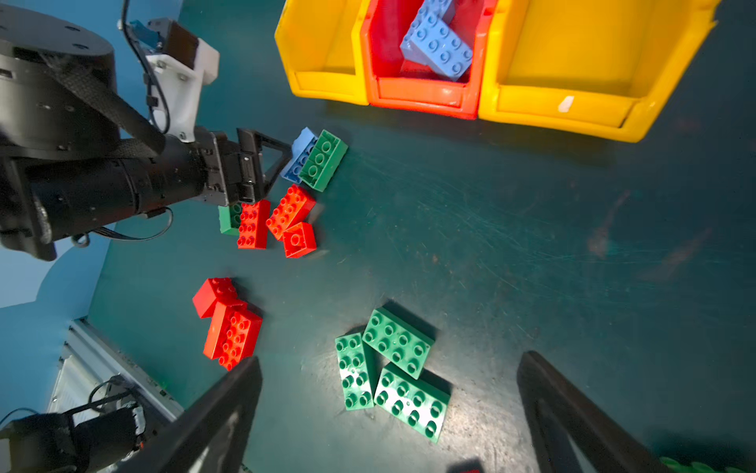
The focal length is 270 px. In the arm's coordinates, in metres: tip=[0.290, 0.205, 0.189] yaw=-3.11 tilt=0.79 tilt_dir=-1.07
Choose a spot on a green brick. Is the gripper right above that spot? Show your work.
Green brick: pixel (355, 357)
Spot straight below the gripper: (452, 318)
Error right in the image ≈ -0.092 m
Error up in the image ≈ -0.036 m
Image right, in the arm's axes = (cos(yaw), sin(yaw)) = (cos(-3.11), sin(-3.11)) = (-1.000, -0.032)
Image up, in the arm's axes = (-sin(yaw), cos(yaw)) = (0.032, -1.000)
Move = error right × image right + error up × image up = -0.092 × (-1.000, -0.032) + (-0.036) × (0.032, -1.000) = (0.091, 0.039) m
Goal = tip + move = (0.290, 0.205) + (0.091, 0.039) = (0.381, 0.244) m
Distance to move = √(0.091² + 0.039²) = 0.099 m
Lined up (within 0.02 m)? 0.099 ≥ 0.02, so no
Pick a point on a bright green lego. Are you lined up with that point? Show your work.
Bright green lego: pixel (397, 340)
Spot straight below the gripper: (452, 318)
Error right in the image ≈ -0.049 m
Error up in the image ≈ -0.018 m
Image right, in the arm's axes = (cos(yaw), sin(yaw)) = (cos(-3.11), sin(-3.11)) = (-1.000, -0.032)
Image up, in the arm's axes = (-sin(yaw), cos(yaw)) = (0.032, -1.000)
Move = error right × image right + error up × image up = -0.049 × (-1.000, -0.032) + (-0.018) × (0.032, -1.000) = (0.048, 0.020) m
Goal = tip + move = (0.290, 0.205) + (0.048, 0.020) = (0.338, 0.225) m
Distance to move = √(0.048² + 0.020²) = 0.052 m
Lined up (within 0.02 m)? 0.052 ≥ 0.02, so no
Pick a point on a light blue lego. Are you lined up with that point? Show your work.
Light blue lego: pixel (303, 145)
Spot straight below the gripper: (452, 318)
Error right in the image ≈ -0.160 m
Error up in the image ≈ 0.185 m
Image right, in the arm's axes = (cos(yaw), sin(yaw)) = (cos(-3.11), sin(-3.11)) = (-1.000, -0.032)
Image up, in the arm's axes = (-sin(yaw), cos(yaw)) = (0.032, -1.000)
Move = error right × image right + error up × image up = -0.160 × (-1.000, -0.032) + 0.185 × (0.032, -1.000) = (0.166, -0.180) m
Goal = tip + move = (0.290, 0.205) + (0.166, -0.180) = (0.456, 0.025) m
Distance to move = √(0.166² + (-0.180)²) = 0.245 m
Lined up (within 0.02 m)? 0.245 ≥ 0.02, so no
